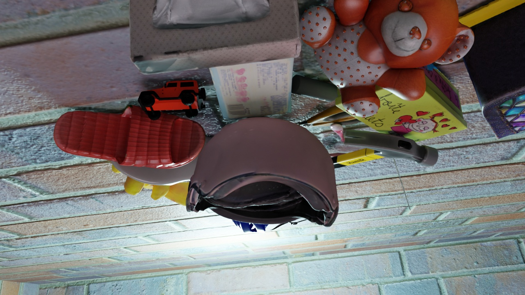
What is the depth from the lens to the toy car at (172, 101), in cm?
58.4
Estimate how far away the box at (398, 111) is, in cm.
59.9
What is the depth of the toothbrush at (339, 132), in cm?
75.4
